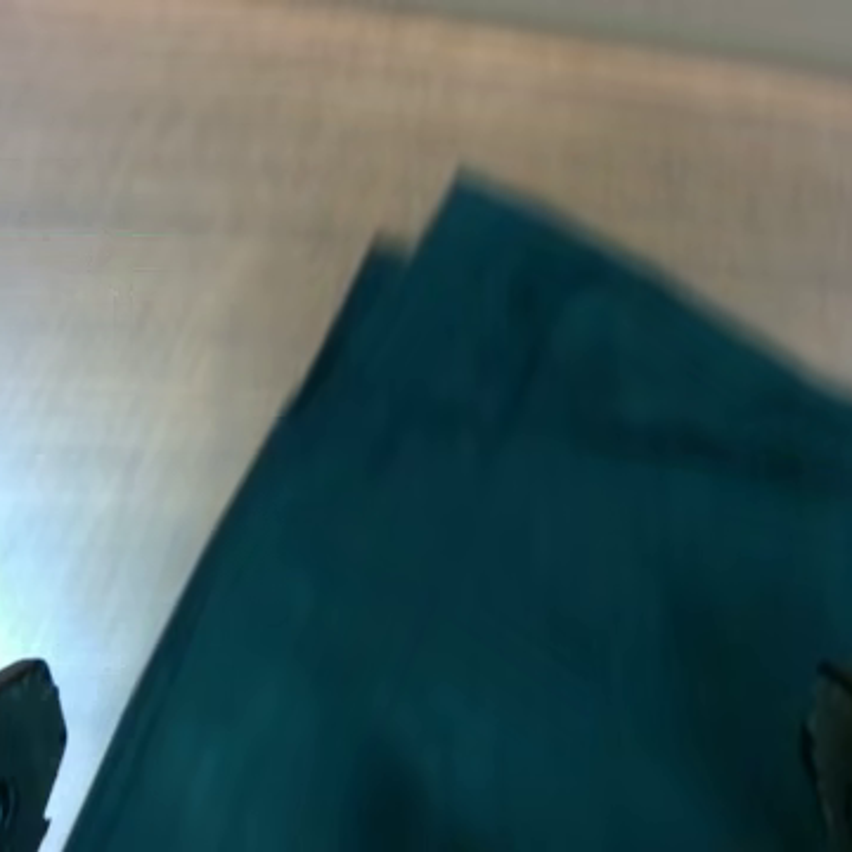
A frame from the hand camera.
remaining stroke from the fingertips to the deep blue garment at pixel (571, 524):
11 centimetres
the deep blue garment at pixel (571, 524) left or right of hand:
right
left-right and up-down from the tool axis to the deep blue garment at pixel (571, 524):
4 centimetres to the right, 5 centimetres down
